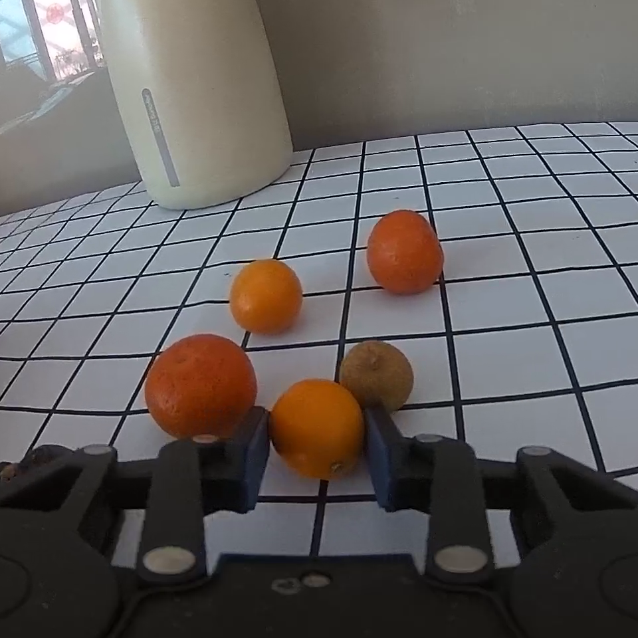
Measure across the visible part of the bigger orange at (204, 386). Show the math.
Real size ≈ 4.2 cm
Edges: (144, 396), (257, 379)
Size in pixels = √((257 - 144)² + (396 - 379)²) = 114 px
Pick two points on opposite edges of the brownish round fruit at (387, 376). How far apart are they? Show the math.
Real size ≈ 2.6 cm
Edges: (340, 367), (413, 382)
Size in pixels = √((413 - 340)² + (382 - 367)²) = 75 px
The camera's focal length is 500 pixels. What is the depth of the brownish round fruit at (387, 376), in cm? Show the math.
Distance from the camera = focal length · real size / size in pixels = 500 · 2.6 / 75 = 17.3 cm
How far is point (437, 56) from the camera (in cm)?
40.2
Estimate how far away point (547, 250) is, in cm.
24.0
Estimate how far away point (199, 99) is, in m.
0.325
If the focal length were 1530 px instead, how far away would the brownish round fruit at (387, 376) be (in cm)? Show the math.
Distance from the camera = focal length · real size / size in pixels = 1530 · 2.6 / 75 = 53.0 cm
